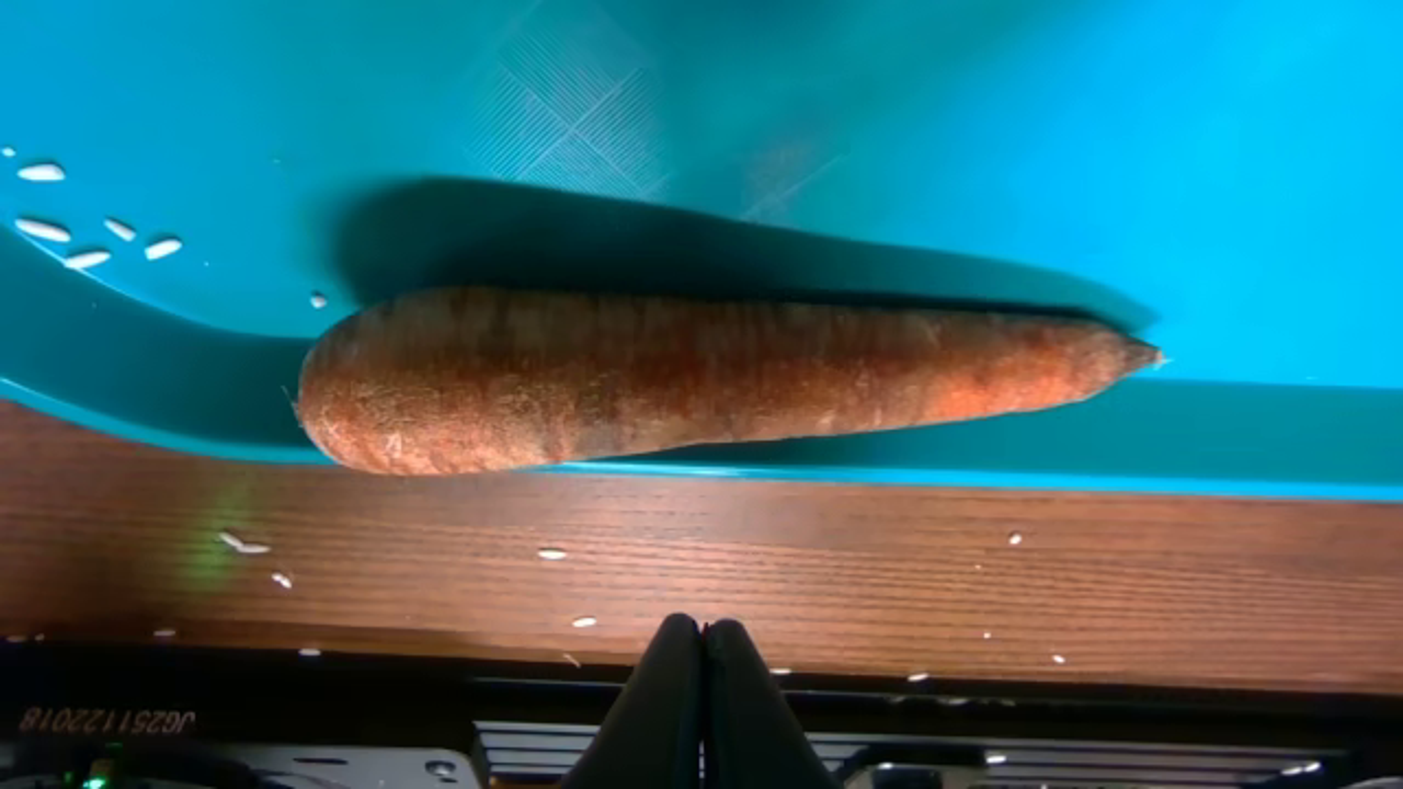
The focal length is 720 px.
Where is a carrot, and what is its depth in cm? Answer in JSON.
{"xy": [474, 380], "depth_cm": 9.2}
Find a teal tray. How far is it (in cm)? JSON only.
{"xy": [1119, 161], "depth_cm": 9.3}
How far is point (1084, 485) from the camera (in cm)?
12.6
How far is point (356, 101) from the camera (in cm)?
8.6
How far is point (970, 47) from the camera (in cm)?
8.1
